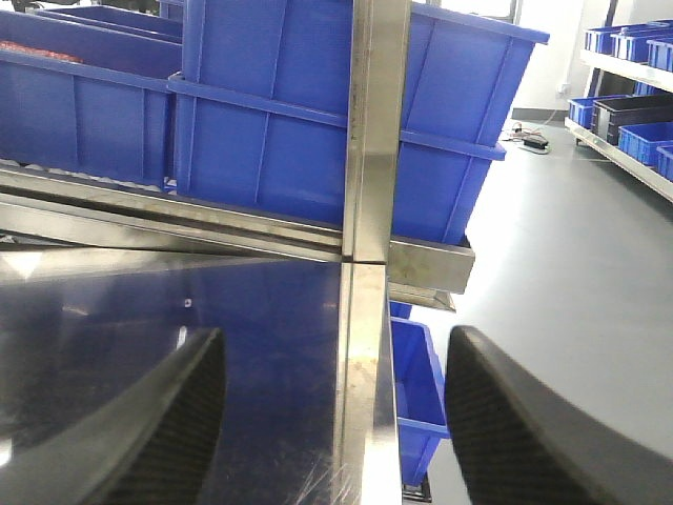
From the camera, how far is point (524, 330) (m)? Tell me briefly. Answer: About 2.013 m from the camera.
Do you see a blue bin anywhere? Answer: Yep
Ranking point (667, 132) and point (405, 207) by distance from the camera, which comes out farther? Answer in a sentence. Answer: Point (667, 132) is the more distant one.
